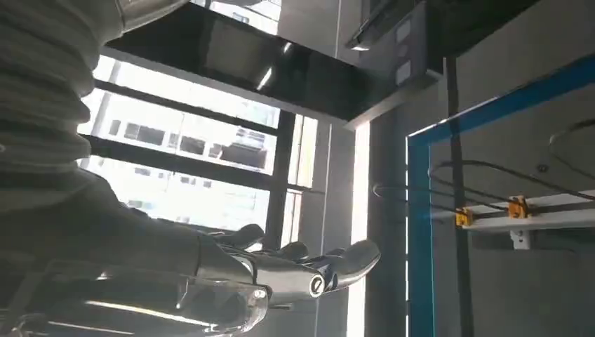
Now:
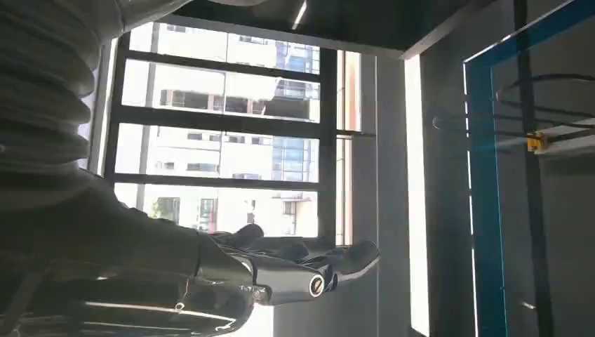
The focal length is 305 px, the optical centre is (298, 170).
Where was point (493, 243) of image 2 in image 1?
[426, 312]
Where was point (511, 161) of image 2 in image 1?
[445, 231]
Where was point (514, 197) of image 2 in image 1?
[446, 267]
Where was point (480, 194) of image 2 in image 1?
[416, 259]
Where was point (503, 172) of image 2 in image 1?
[437, 242]
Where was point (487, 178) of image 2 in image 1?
[422, 246]
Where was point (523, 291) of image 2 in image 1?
out of view
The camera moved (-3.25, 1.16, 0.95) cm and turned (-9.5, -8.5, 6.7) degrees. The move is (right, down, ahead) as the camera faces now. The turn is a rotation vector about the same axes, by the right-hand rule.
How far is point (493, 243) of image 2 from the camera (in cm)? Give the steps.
Match in image 1: (426, 312)
Lens distortion: small
Corrected for the turn = (426, 312) rotated by (9.5, 8.5, -6.7) degrees = (487, 245)
Disparity in x = 487 - 493 = -6 px, too small to triangulate
Depth by eye ~ 157.8 cm
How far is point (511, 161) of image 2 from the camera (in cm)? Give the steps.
Match in image 1: (445, 231)
Lens distortion: small
Corrected for the turn = (445, 231) rotated by (9.5, 8.5, -6.7) degrees = (506, 161)
Disparity in x = 506 - 511 = -5 px, too small to triangulate
Depth by eye ~ 159.0 cm
